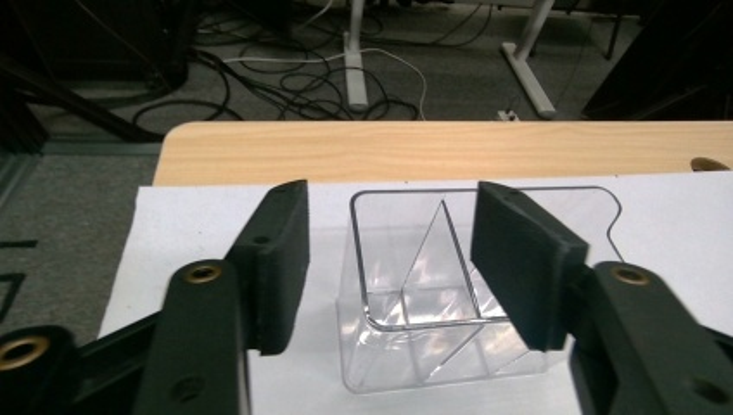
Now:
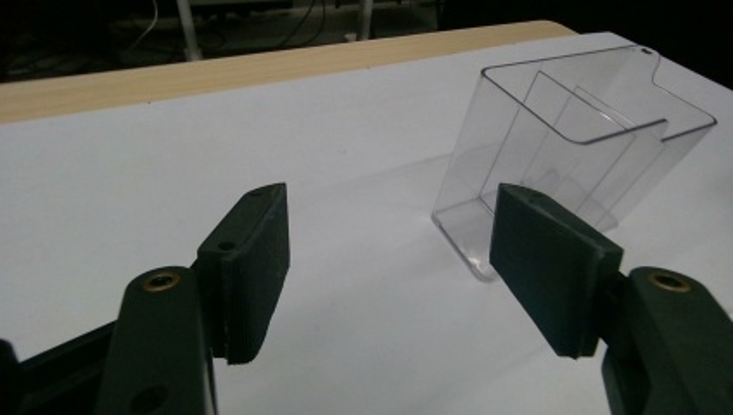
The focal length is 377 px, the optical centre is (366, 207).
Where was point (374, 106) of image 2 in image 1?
[628, 236]
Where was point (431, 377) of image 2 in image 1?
out of view
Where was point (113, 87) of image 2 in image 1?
[360, 143]
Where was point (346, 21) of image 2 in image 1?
[509, 27]
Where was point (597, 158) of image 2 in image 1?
out of view
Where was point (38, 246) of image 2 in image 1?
[334, 346]
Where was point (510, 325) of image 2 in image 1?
out of view
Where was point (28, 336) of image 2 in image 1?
out of view
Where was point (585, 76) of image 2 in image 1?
out of view
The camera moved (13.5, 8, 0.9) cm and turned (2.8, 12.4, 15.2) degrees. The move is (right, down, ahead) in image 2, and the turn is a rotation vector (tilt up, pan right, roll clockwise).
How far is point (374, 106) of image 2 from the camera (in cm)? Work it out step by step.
Match in image 1: (628, 236)
Lens distortion: small
Corrected for the turn = (628, 236) rotated by (-2.8, -12.4, -15.2) degrees = (523, 198)
Disparity in x = 523 − 374 = 149 px
Pixels from centre = 523 − 366 = 157 px
Depth = (focal length × move right − pixels from centre × move ahead) ÷ disparity = (377 × 13.5 − 157 × 0.9) ÷ 149 = (5089.5 − 141.3) ÷ 149 = 4948.2 ÷ 149 = 33.2 cm
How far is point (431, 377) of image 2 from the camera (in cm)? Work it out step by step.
Match in image 1: out of view, so can't triangulate
Depth ≈ 17.7 cm
